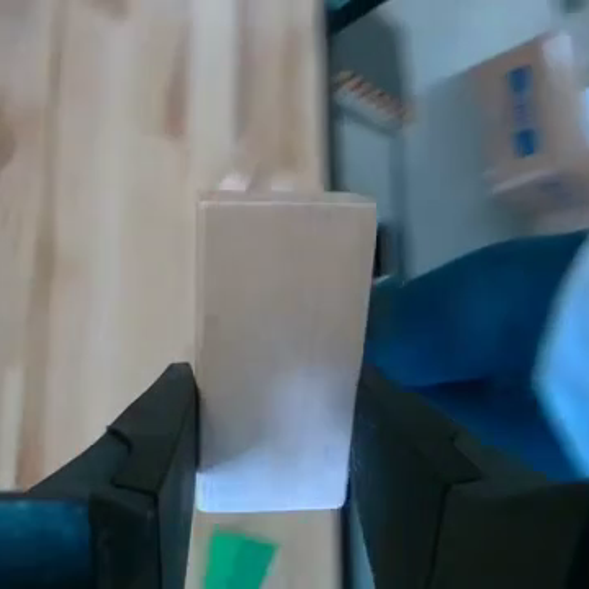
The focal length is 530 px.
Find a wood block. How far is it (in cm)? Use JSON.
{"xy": [287, 244], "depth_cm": 9.3}
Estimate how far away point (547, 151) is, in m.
2.777
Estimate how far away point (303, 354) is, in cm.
9.7
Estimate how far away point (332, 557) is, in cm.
37.7
